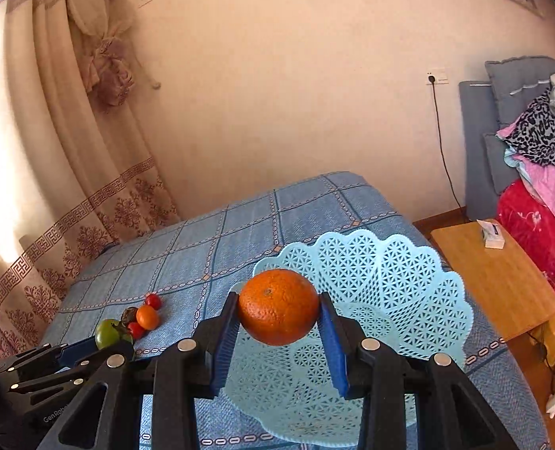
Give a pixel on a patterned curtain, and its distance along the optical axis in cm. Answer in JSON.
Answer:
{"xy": [93, 137], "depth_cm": 68.0}

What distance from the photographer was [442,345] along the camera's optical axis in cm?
13.8

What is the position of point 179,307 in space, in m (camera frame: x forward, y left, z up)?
(0.335, 0.149, -0.124)

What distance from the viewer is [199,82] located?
96.8 cm

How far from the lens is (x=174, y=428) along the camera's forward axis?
0.039 m

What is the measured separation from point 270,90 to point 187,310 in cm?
101.3

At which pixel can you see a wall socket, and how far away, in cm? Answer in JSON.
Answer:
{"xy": [439, 76], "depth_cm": 90.1}

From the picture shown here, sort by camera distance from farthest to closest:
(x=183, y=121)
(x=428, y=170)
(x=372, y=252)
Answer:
(x=428, y=170) → (x=183, y=121) → (x=372, y=252)

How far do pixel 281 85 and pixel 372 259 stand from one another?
3.312 ft

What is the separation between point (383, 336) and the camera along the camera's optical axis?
193 millimetres

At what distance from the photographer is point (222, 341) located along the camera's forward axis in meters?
0.080

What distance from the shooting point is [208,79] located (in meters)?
0.964

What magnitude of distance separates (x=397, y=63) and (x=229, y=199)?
3.710 ft

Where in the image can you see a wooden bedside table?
[498,275]

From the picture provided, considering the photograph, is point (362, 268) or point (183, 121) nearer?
point (362, 268)

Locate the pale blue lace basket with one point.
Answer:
[410,295]

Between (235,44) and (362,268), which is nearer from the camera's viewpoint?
(362,268)

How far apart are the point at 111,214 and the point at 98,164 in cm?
20.7

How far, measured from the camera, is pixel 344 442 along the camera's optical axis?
90 mm

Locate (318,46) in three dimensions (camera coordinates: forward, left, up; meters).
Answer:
(0.892, -0.189, 0.830)

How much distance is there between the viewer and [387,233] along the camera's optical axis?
1.044 ft
